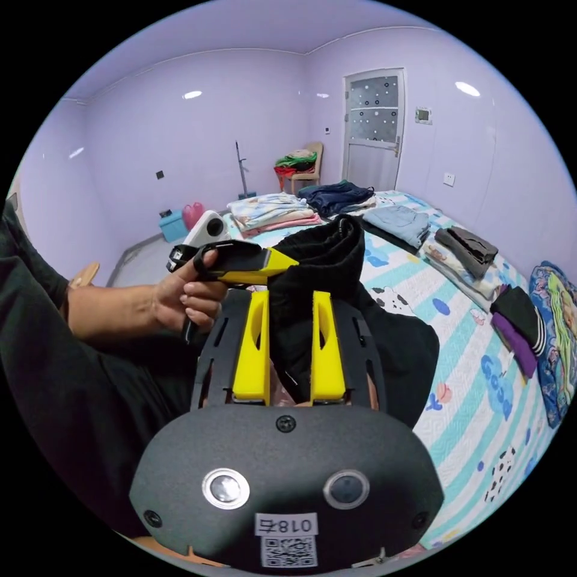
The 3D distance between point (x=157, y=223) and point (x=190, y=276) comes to 2292 millimetres.
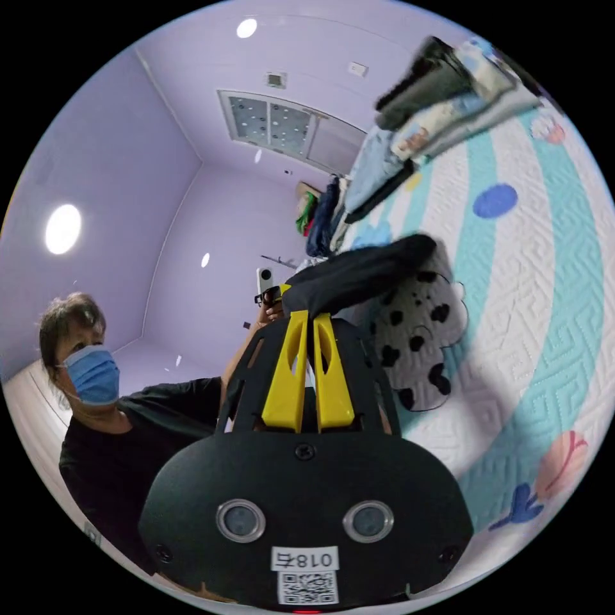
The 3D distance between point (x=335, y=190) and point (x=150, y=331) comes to 2970 millimetres.
